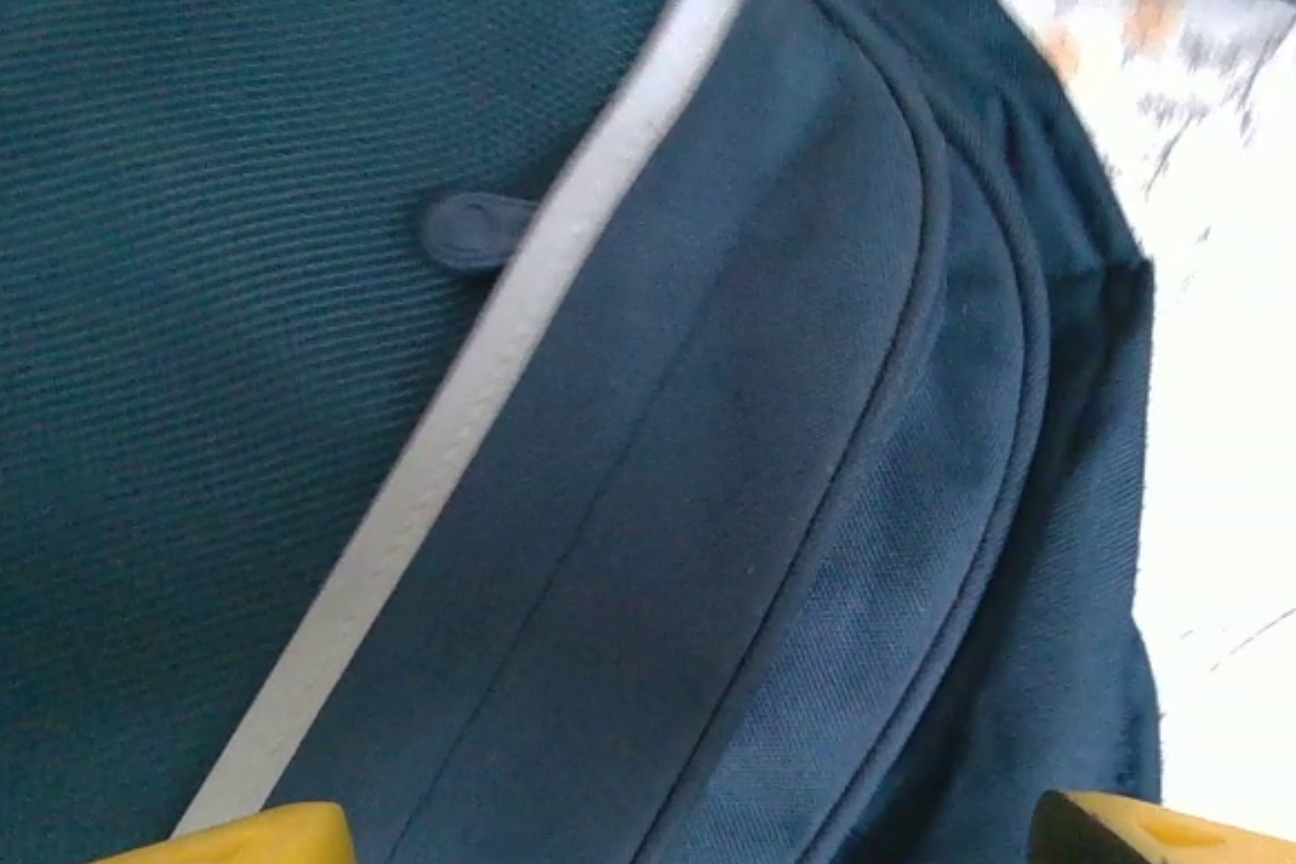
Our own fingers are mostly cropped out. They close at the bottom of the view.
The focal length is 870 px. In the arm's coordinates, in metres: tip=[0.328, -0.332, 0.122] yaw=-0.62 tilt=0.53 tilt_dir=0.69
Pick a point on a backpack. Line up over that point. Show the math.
Backpack: pixel (685, 336)
Spot straight below the gripper: (661, 767)
Gap right in the picture ≈ 0.004 m
Gap up in the picture ≈ 0.065 m
Picture right, in the arm's axes = (cos(yaw), sin(yaw)) = (cos(-0.62), sin(-0.62)) = (0.814, -0.581)
Picture up, in the arm's axes = (-sin(yaw), cos(yaw)) = (0.581, 0.814)
Move = gap right · picture right + gap up · picture up = 0.004 · (0.814, -0.581) + 0.065 · (0.581, 0.814) = (0.041, 0.051) m
Goal = tip + move = (0.328, -0.332) + (0.041, 0.051) = (0.369, -0.281) m
Distance to move = √(0.041² + 0.051²) = 0.065 m
Lined up already (within 0.02 m)? 0.065 ≥ 0.02, so no
